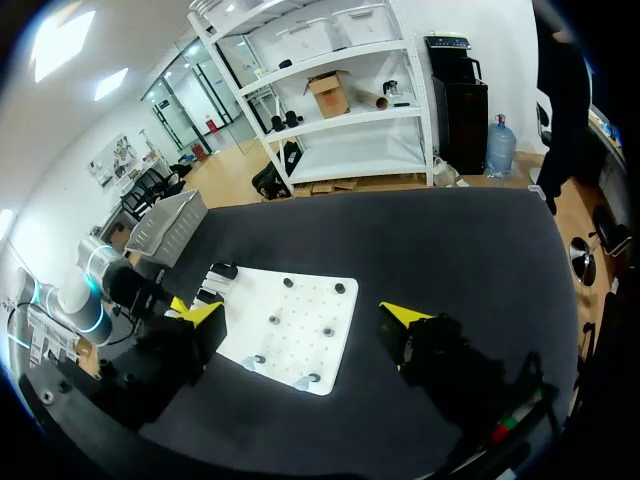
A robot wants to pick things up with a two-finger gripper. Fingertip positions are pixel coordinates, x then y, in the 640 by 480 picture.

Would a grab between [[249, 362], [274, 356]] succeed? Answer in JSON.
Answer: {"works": false, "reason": "slips"}

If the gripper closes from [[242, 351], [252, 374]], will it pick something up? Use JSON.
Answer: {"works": false, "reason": "slips"}

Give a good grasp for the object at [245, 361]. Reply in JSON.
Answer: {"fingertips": [[246, 377], [267, 349]]}

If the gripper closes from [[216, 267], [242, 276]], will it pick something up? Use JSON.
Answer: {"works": true}

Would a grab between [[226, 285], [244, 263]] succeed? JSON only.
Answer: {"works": true}

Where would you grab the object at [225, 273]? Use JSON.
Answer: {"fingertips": [[220, 286], [237, 261]]}

